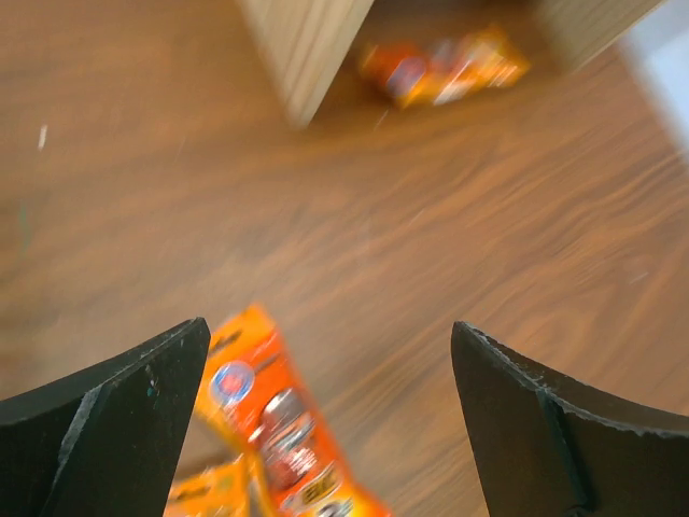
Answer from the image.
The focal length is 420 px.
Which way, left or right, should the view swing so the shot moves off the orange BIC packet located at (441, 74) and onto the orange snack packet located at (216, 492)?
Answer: left
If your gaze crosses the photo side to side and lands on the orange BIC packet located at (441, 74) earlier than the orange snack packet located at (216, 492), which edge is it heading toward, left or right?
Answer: left
